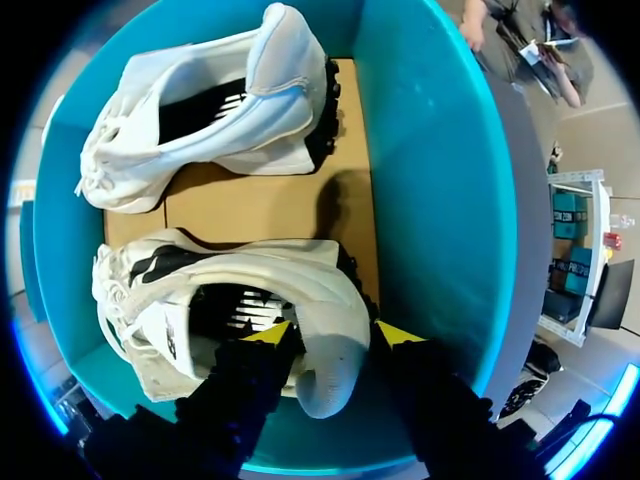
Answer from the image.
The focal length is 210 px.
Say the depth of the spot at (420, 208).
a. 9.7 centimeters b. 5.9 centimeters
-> a
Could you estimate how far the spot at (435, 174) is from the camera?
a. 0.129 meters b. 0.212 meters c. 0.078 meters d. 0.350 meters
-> c
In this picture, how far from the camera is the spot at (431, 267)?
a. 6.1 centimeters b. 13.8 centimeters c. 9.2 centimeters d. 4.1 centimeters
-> c
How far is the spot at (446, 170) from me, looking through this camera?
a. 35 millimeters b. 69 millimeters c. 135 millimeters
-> b
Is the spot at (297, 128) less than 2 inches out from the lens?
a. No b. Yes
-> a
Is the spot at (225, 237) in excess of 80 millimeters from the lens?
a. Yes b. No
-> a
